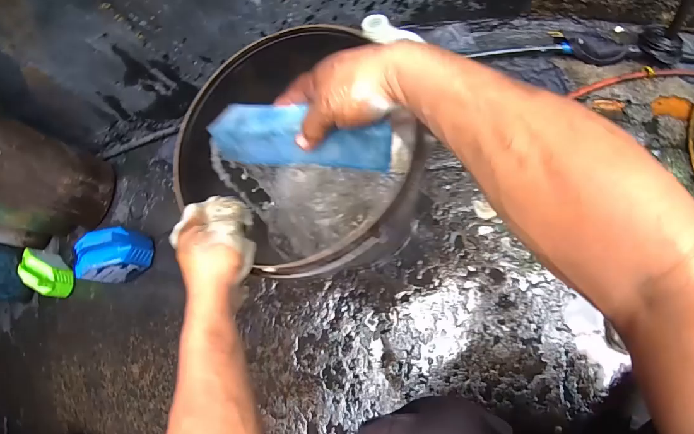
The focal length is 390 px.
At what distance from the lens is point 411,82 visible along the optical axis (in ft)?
0.84

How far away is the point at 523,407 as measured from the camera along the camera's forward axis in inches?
23.11

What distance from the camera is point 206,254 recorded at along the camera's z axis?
36.9cm

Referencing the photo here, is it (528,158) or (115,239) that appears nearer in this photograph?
(528,158)

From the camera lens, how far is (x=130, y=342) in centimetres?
91.6

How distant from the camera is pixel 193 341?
0.33m

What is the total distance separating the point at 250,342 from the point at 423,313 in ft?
1.23

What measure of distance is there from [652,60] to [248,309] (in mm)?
1102

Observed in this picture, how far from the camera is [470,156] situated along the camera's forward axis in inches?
9.29

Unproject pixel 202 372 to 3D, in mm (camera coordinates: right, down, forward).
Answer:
(-135, 130, 311)

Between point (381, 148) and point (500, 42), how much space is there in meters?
0.66

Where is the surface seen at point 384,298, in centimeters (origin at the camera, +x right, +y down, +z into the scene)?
(6.9, 15.3, 71.9)

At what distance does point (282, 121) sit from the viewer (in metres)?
0.35

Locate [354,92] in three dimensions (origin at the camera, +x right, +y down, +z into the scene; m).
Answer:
(0.002, -0.089, 0.271)

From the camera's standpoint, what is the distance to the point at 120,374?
0.91 meters

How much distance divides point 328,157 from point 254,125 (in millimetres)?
79

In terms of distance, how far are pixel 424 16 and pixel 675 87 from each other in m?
0.62

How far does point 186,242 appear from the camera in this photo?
384mm

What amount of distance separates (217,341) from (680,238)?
36.5 centimetres
